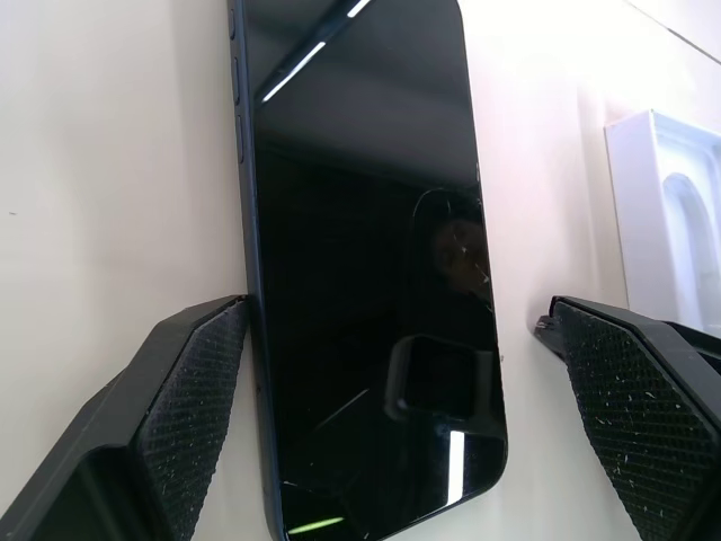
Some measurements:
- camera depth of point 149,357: 2.6 inches
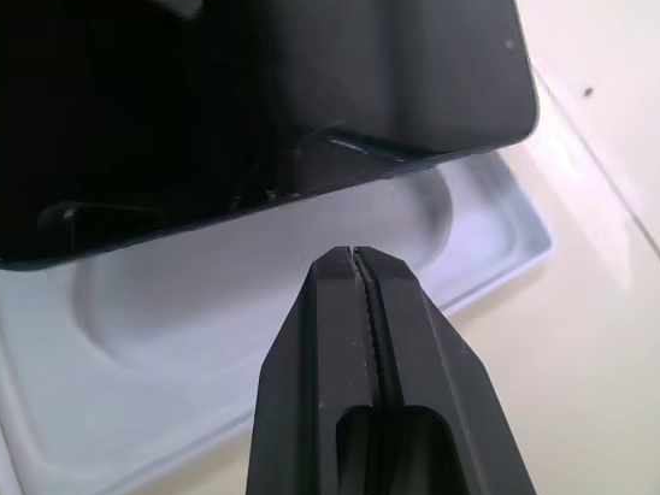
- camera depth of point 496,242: 7.2 inches
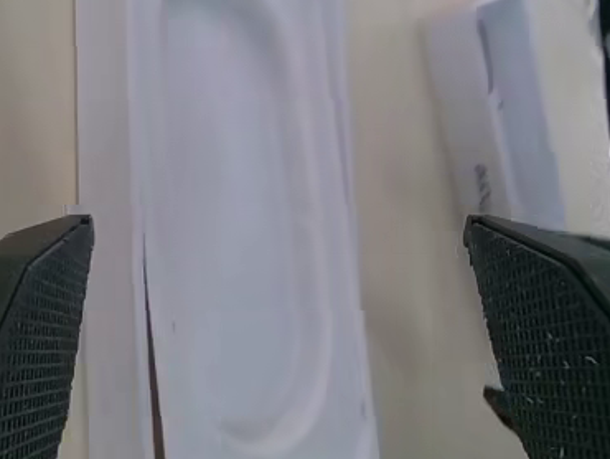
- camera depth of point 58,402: 3.3 inches
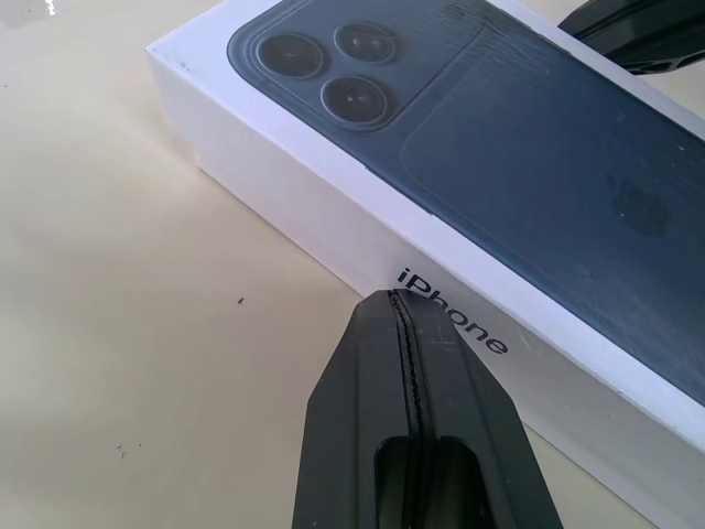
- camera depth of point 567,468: 4.4 inches
